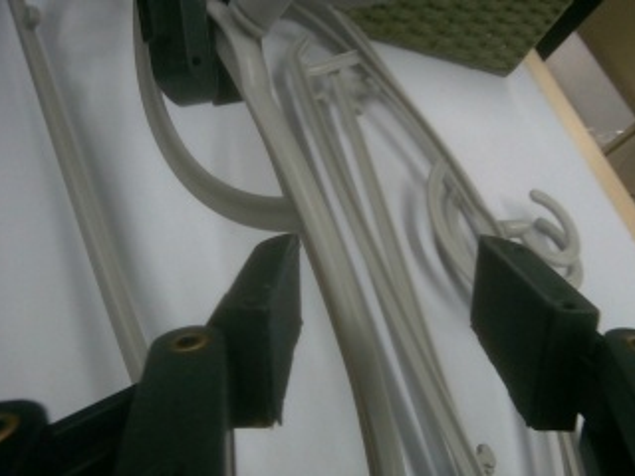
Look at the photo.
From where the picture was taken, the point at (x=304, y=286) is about 22.8 cm away.
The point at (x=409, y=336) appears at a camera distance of 23.3 cm.
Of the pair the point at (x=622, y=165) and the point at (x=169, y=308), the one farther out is the point at (x=622, y=165).
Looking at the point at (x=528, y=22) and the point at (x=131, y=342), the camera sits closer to the point at (x=131, y=342).
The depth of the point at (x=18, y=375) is 16.5 cm.
